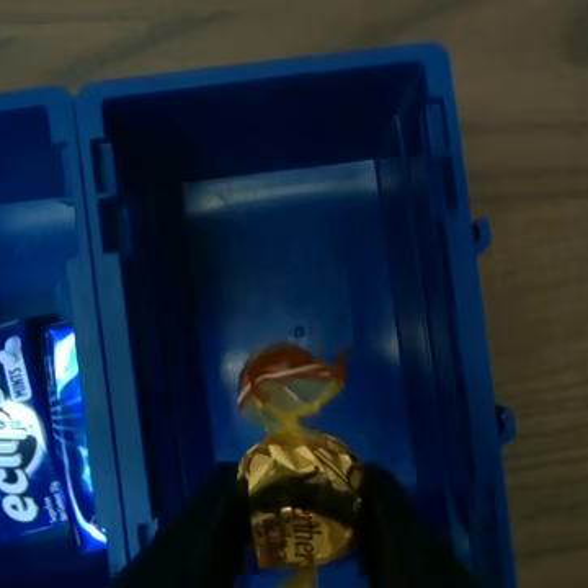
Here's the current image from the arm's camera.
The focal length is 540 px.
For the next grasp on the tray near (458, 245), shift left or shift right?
right
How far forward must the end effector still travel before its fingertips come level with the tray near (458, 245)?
around 0.058 m
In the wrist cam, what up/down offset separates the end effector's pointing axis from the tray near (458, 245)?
up: 0.020 m
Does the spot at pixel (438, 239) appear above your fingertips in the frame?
yes
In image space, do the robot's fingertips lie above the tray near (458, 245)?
no
